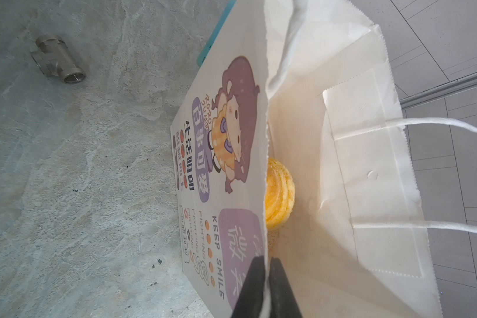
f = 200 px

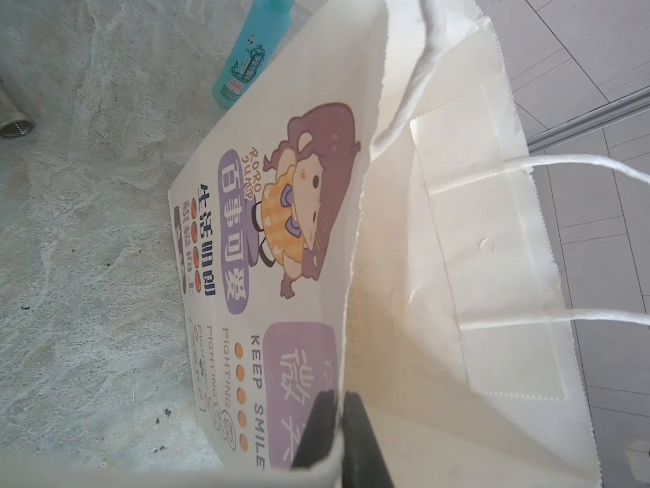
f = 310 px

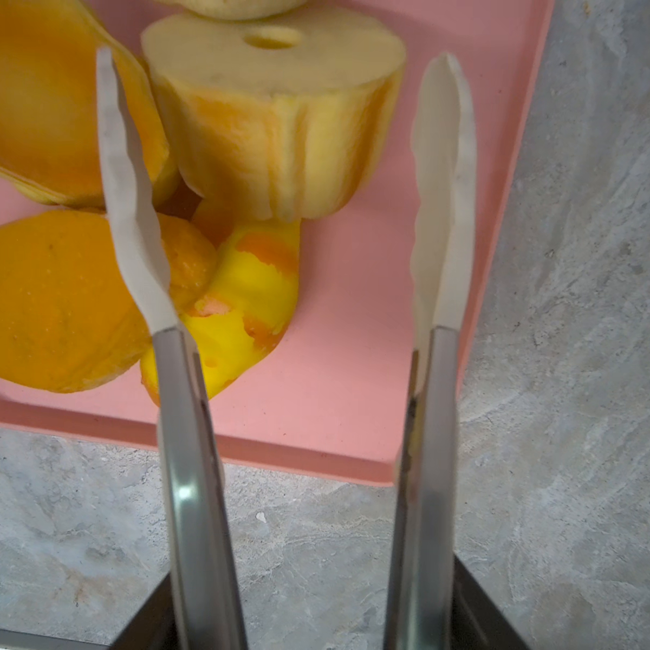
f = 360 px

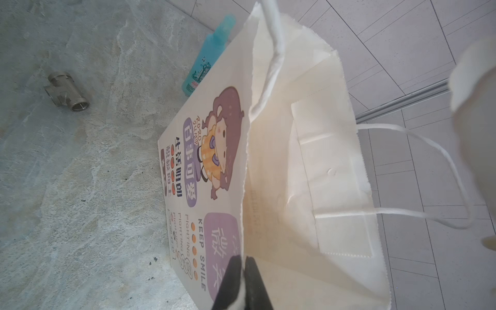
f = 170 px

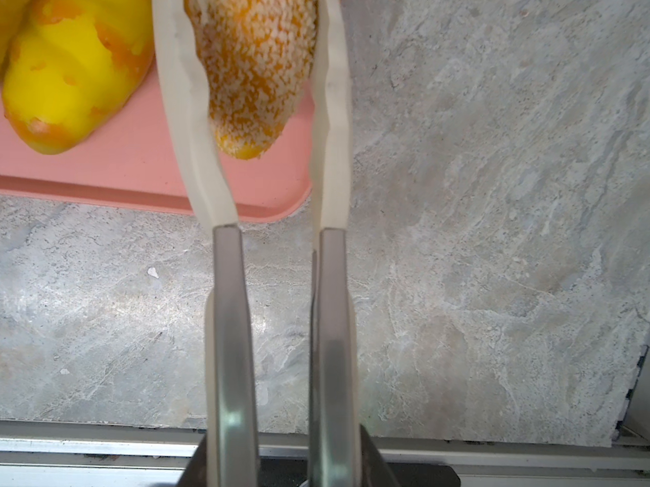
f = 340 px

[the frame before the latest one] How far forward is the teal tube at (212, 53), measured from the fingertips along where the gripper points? 25.4 centimeters more.
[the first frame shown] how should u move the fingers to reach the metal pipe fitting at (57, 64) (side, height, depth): 24.5 centimeters to the left, 7.0 centimeters up and 19.4 centimeters forward, gripper frame.
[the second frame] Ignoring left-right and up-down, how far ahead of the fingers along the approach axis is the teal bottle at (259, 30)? 24.8 centimeters forward.
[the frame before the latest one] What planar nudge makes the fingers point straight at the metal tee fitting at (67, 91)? Needs 24.1 centimeters to the left and 6.4 centimeters up to point at the metal tee fitting at (67, 91).
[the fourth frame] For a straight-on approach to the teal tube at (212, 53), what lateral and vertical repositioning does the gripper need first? Approximately 4.0 centimeters to the left and 11.0 centimeters up.
